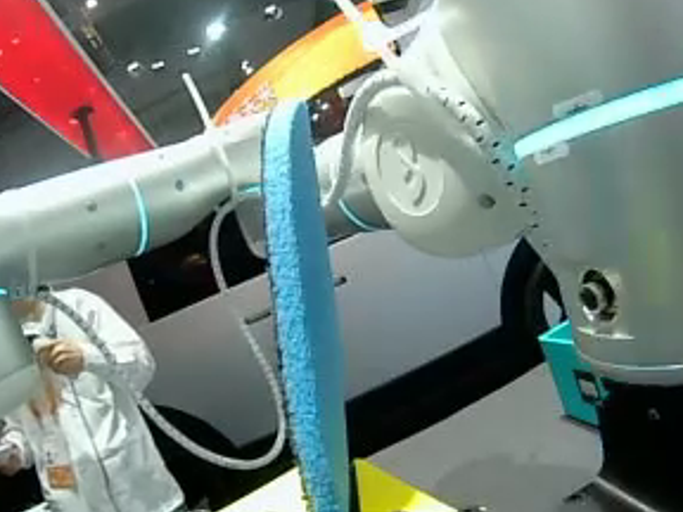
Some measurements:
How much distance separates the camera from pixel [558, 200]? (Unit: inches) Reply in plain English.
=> Pixel [558, 200] appears at a camera distance of 5.3 in.
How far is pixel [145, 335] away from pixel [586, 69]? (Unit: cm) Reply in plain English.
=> The distance from pixel [145, 335] to pixel [586, 69] is 271.6 cm.
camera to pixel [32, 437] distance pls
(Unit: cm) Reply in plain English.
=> Measured from the camera, pixel [32, 437] is 109.6 cm away.
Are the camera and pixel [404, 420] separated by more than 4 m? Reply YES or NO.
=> NO
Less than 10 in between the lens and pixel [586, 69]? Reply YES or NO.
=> YES
